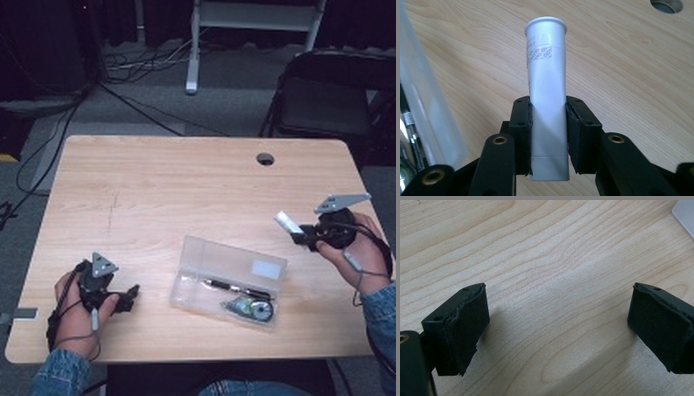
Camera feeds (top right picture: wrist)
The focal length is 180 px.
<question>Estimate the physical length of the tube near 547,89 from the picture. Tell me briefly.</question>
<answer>close to 0.091 m</answer>
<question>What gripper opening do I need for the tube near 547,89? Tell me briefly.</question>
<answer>Just about 0.019 m.</answer>
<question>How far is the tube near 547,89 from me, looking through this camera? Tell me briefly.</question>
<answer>0.095 m or so.</answer>
